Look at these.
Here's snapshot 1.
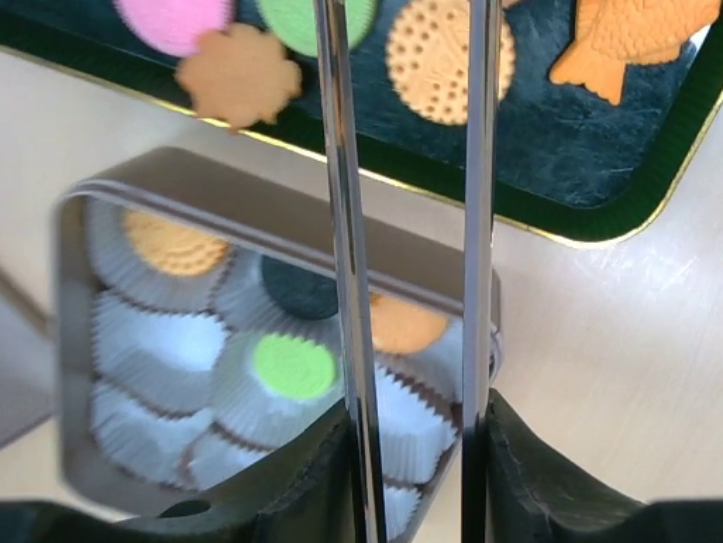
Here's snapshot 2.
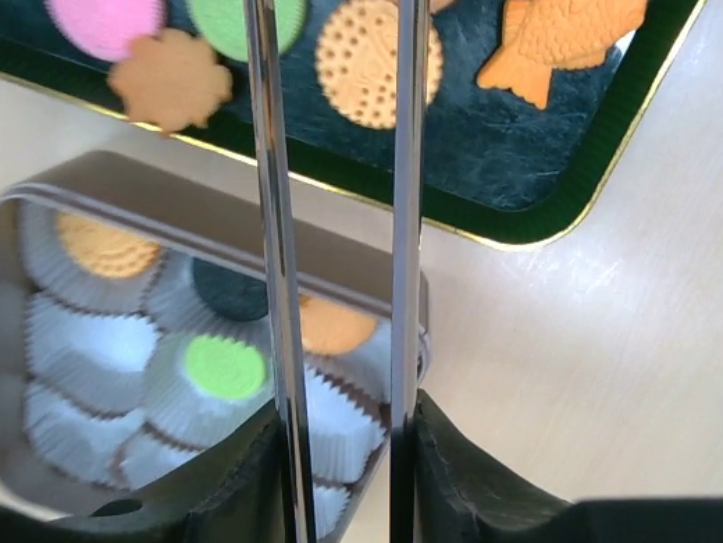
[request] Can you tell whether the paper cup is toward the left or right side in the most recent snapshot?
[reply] Left
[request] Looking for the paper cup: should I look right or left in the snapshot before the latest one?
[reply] Left
